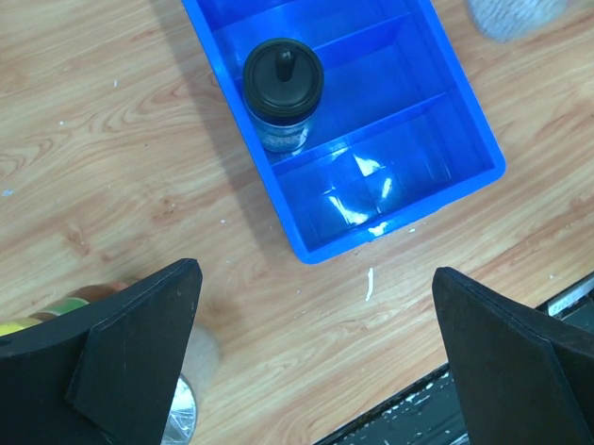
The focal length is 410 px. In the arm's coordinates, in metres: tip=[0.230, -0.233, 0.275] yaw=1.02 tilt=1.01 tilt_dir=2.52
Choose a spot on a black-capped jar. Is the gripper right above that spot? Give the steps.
Black-capped jar: pixel (283, 72)
Going straight down, the gripper lands at: (287, 274)
Error right in the picture: about -0.013 m
Error up in the picture: about 0.143 m
Picture right, in the arm's axes = (cos(yaw), sin(yaw)) = (cos(1.02), sin(1.02)) = (0.523, 0.852)
Picture up, in the arm's axes = (-sin(yaw), cos(yaw)) = (-0.852, 0.523)
Move = error right * picture right + error up * picture up = -0.013 * (0.523, 0.852) + 0.143 * (-0.852, 0.523) = (-0.129, 0.064) m
New position = tip + move = (0.230, -0.233) + (-0.129, 0.064) = (0.101, -0.169) m
Length of the move = sqrt((-0.129)^2 + 0.064^2) = 0.144 m
Lined up (within 0.02 m)? 0.144 >= 0.02, so no
